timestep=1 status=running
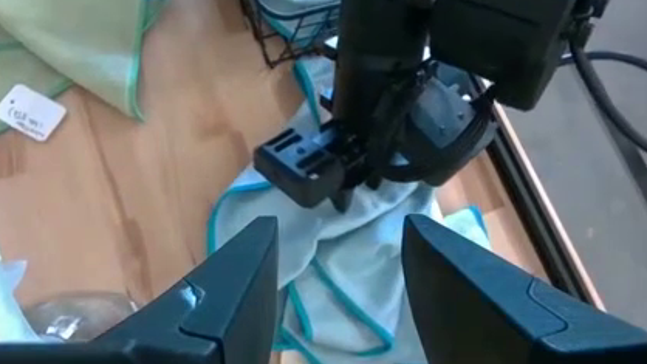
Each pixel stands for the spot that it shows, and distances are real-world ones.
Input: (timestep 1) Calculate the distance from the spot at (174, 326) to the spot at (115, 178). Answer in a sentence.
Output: The spot at (174, 326) and the spot at (115, 178) are 39.0 cm apart.
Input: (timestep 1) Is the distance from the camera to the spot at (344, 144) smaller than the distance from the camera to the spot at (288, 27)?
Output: Yes
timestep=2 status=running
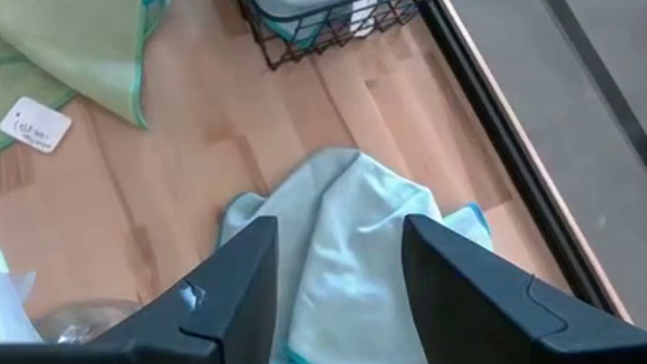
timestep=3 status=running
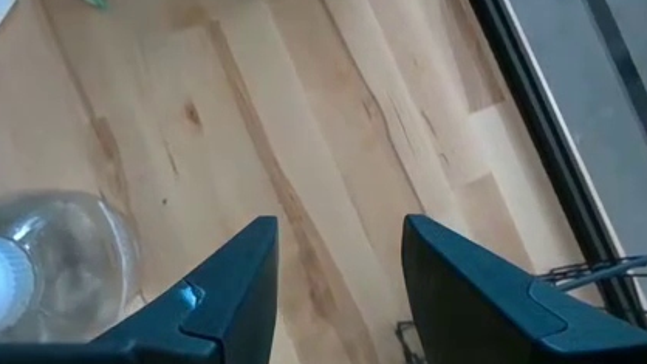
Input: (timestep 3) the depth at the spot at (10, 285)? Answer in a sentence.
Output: The scene depth at the spot at (10, 285) is 15.7 cm.
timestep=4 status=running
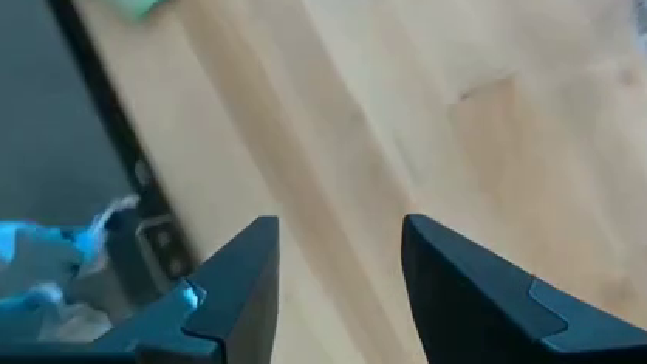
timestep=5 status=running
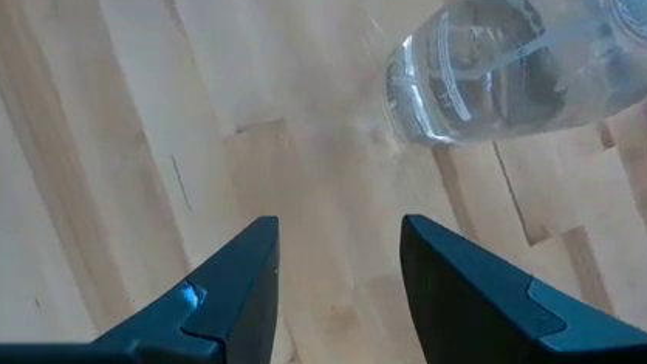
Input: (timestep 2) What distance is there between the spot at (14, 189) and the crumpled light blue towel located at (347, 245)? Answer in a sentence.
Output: A straight line from the spot at (14, 189) to the crumpled light blue towel located at (347, 245) would be 27.8 cm long.
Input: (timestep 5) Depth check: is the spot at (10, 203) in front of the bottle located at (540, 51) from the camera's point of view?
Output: No
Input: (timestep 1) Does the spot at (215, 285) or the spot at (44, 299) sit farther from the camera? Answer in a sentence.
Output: Comparing the spot at (44, 299) and the spot at (215, 285), the more distant object is the spot at (44, 299).
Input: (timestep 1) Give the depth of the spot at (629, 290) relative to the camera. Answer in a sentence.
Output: The spot at (629, 290) appears at a camera distance of 149.9 cm.
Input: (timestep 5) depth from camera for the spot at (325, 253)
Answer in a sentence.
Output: The spot at (325, 253) lies at roughly 34.1 cm from the camera.
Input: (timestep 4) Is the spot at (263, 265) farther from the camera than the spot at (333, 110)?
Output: No
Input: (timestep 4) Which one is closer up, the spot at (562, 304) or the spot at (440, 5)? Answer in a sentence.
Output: Between the spot at (562, 304) and the spot at (440, 5), the one that comes first in depth is the spot at (562, 304).
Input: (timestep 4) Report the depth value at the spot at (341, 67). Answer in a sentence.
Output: The estimated depth of the spot at (341, 67) from the camera is 31.7 cm.
